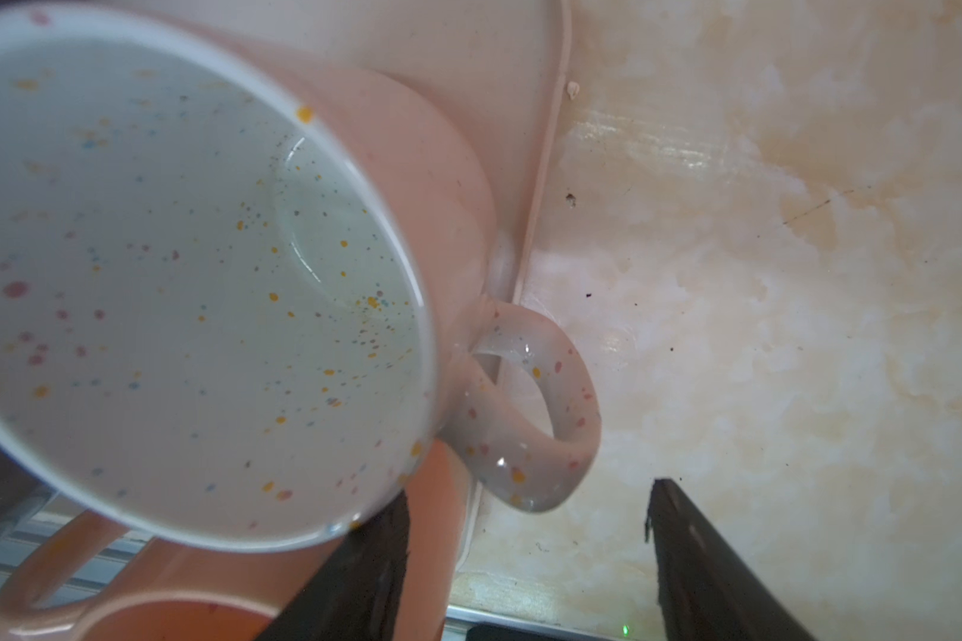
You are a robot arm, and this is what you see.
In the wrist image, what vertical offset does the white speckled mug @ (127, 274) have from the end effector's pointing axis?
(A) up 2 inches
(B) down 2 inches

(A) up 2 inches

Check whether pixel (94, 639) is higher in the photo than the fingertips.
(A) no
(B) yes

(A) no

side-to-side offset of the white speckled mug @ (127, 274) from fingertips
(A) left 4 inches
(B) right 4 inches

(A) left 4 inches

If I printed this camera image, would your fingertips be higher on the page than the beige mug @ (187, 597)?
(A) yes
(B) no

(A) yes

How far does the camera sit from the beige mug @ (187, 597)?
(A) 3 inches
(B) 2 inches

(A) 3 inches

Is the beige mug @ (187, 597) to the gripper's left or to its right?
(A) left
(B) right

(A) left

